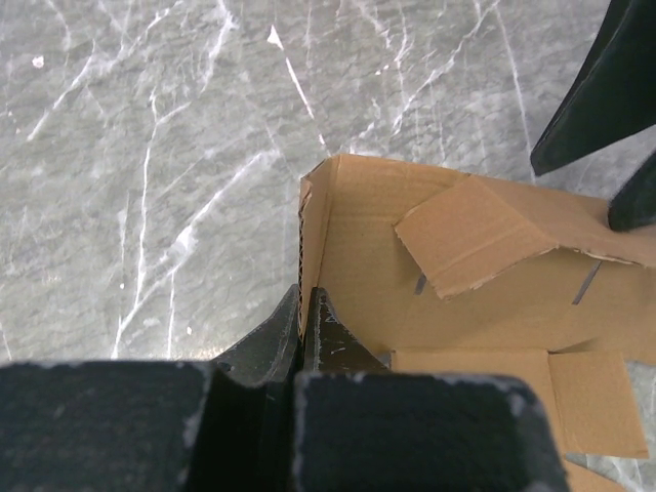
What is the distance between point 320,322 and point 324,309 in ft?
0.039

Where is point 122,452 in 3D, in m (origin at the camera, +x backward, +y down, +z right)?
(-0.030, 0.015, -0.015)

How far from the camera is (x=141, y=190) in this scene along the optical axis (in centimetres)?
26.7

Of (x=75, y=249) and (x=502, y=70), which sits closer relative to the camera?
(x=75, y=249)

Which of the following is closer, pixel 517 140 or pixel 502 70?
pixel 517 140

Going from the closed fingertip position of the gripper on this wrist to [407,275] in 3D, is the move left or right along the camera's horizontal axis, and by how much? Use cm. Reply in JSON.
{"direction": "right", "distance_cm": 4.4}

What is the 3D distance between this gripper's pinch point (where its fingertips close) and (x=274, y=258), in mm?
116

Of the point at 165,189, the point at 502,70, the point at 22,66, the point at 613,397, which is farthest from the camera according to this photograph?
the point at 502,70

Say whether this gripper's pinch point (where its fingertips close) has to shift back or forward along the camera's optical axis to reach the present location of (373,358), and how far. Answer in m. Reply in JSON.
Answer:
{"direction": "back", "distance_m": 0.066}

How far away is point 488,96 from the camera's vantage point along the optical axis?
0.338 m

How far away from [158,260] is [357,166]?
0.525 ft

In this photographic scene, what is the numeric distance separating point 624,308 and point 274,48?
1.007 feet

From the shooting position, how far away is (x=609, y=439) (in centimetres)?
21.4

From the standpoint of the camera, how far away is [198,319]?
0.792 feet

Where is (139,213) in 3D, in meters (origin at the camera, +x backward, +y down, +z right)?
(-0.261, -0.023, -0.122)

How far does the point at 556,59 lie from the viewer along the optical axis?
36.6cm

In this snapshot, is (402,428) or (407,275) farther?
(407,275)

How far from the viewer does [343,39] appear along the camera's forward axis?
339mm

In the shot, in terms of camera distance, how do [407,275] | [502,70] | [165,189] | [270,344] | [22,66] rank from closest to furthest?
[270,344] → [407,275] → [165,189] → [22,66] → [502,70]

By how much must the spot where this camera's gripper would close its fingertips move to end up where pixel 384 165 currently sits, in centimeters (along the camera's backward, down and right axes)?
(-0.4, -4.9, 2.8)

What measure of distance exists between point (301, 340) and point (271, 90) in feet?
0.857

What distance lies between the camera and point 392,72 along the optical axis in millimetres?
333

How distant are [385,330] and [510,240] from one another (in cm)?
9.1

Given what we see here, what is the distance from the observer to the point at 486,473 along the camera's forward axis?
0.094 feet

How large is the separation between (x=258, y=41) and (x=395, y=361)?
0.889ft

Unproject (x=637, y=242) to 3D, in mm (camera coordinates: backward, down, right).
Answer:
(-160, -3, 125)

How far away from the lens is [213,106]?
0.978 feet
